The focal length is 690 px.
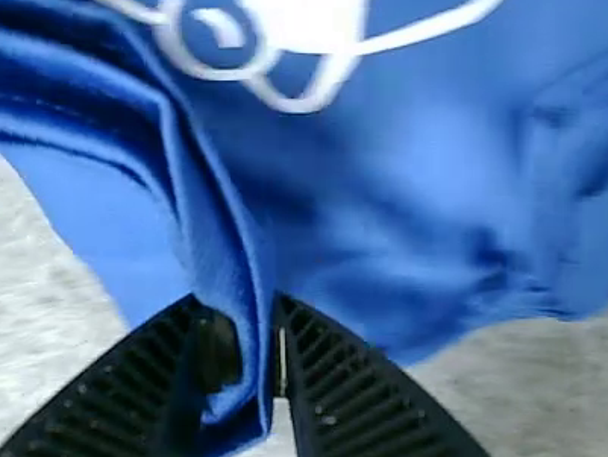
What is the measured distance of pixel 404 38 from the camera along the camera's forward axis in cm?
17.1

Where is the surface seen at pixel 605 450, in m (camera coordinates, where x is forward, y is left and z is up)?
(0.246, -0.103, -0.075)

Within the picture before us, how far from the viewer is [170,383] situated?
0.333ft

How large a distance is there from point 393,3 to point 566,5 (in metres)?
0.042

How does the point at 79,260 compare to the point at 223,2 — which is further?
the point at 79,260

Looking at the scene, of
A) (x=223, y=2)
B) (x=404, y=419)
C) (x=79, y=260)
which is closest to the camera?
(x=404, y=419)

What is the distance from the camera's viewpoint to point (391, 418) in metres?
0.094

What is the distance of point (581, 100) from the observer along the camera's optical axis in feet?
0.591

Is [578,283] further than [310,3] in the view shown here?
Yes

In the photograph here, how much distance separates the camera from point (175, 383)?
0.334 feet

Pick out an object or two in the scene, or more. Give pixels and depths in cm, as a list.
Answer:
- blue shirt [443, 187]: 19.1 cm

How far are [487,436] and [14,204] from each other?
0.171m

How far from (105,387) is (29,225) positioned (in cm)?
11.4

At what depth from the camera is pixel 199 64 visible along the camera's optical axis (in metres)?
0.169

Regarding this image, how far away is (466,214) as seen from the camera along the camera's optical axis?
0.636 ft

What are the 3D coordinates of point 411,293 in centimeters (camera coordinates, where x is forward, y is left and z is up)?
(20.1, -3.1, -1.9)

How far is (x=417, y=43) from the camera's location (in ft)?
0.565

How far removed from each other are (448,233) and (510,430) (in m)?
0.085
